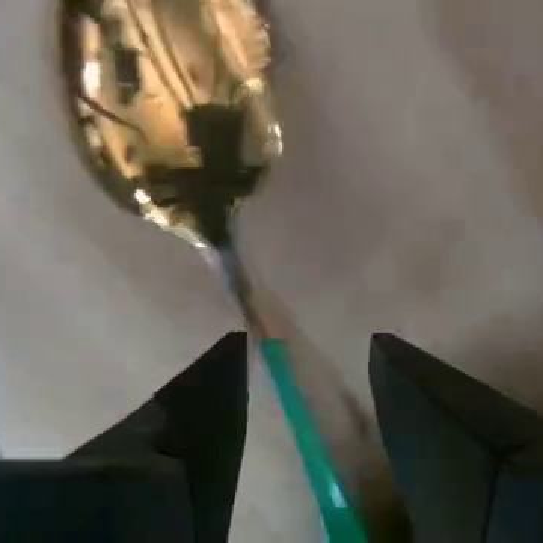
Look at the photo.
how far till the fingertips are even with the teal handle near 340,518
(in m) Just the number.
0.010
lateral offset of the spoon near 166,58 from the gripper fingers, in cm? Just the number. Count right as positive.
-2.9
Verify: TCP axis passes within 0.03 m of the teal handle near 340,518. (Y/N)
N
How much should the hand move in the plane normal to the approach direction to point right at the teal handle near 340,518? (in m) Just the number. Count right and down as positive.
[0.010, 0.058]
